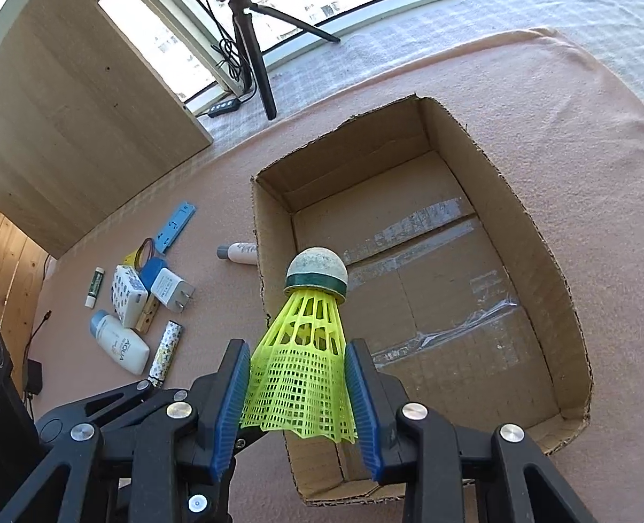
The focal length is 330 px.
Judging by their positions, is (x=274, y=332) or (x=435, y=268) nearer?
(x=274, y=332)

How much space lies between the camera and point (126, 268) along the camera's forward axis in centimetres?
38.0

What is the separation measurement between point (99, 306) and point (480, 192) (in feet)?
1.75

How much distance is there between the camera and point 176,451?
0.06 meters

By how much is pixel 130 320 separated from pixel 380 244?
1.004ft

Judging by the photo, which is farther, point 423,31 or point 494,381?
point 423,31

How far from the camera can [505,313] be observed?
0.20m

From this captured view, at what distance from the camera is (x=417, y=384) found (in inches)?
8.11

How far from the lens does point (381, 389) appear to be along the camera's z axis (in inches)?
3.50

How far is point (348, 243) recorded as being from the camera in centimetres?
27.9

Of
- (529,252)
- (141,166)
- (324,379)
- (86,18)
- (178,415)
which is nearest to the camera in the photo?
(178,415)

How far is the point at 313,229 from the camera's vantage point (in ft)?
0.99

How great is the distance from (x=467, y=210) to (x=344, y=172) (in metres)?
0.11

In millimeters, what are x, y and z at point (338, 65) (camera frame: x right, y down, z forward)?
(29, -290, 426)

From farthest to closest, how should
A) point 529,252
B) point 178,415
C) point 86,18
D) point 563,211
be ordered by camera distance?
point 86,18, point 563,211, point 529,252, point 178,415

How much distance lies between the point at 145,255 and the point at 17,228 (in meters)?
0.59

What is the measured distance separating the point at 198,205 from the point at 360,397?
38.7 cm

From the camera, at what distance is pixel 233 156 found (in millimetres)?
425

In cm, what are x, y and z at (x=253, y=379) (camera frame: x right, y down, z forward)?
(-2.4, 4.2, 11.0)

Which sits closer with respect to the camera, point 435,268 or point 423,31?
point 435,268

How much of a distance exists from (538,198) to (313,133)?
25.8 cm

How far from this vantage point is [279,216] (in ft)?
0.96

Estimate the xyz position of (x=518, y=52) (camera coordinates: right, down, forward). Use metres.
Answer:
(0.247, -0.254, 0.289)
